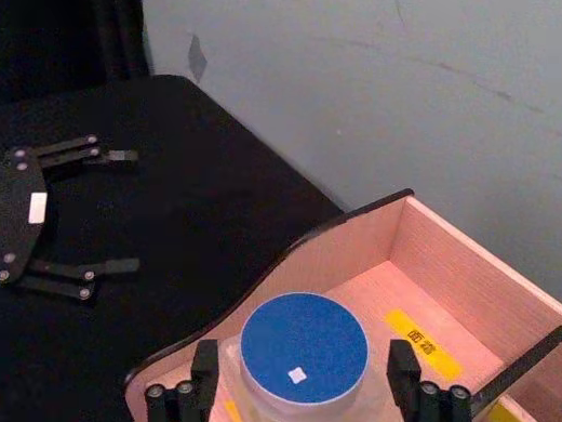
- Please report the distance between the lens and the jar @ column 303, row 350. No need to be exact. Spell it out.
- Fifteen centimetres
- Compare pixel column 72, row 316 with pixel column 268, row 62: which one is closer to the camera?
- Pixel column 72, row 316
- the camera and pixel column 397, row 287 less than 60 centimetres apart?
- Yes
